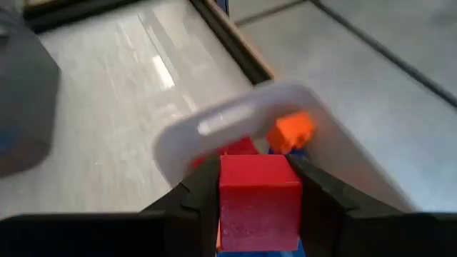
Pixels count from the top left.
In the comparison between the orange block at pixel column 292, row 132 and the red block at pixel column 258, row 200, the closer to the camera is the red block.
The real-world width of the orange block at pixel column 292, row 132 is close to 43 mm.
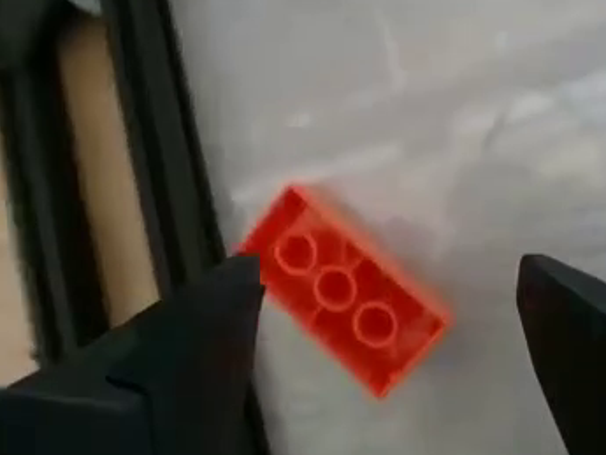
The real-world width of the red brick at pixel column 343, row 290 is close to 32 mm.
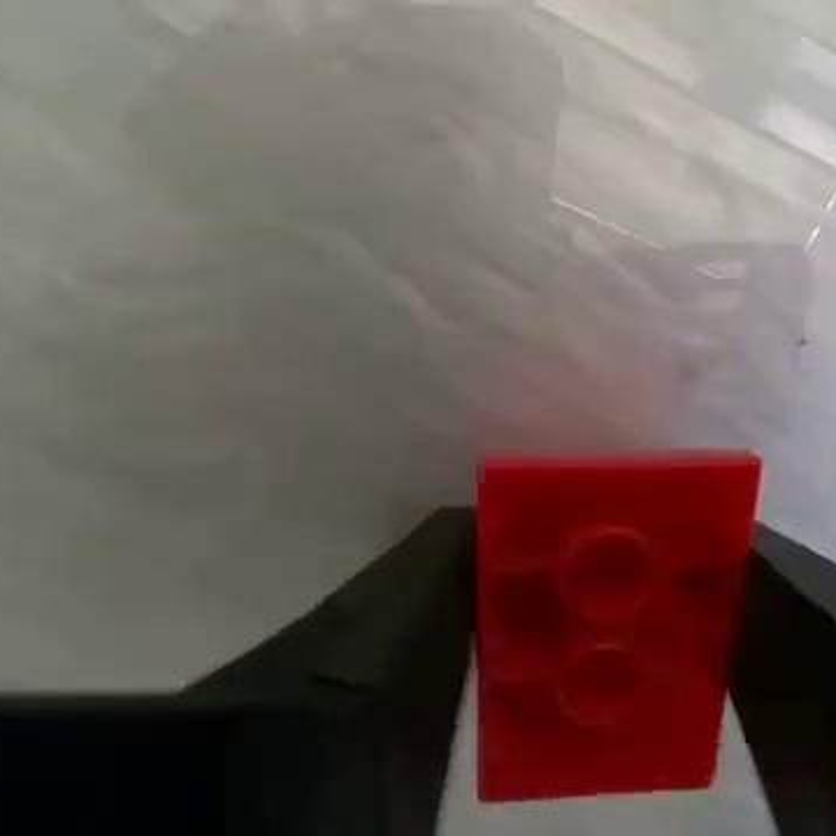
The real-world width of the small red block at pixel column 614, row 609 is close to 31 mm.
